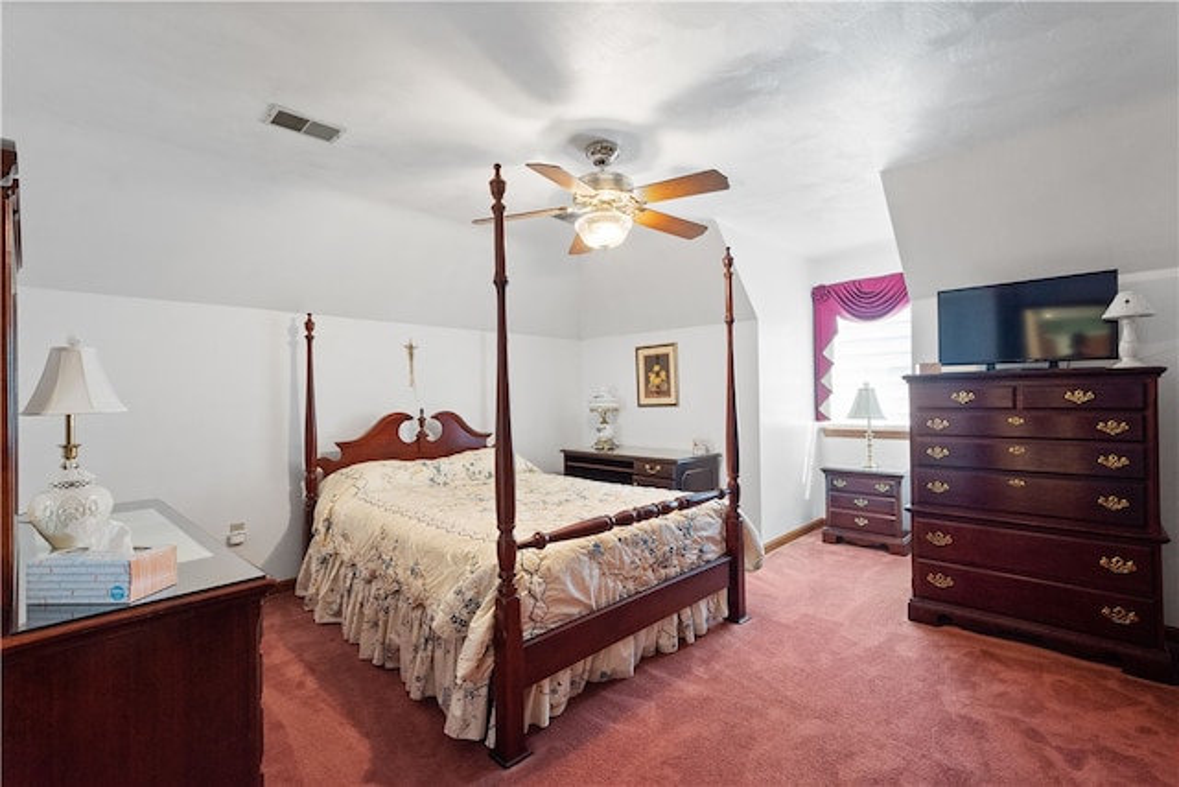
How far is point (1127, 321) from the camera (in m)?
2.760
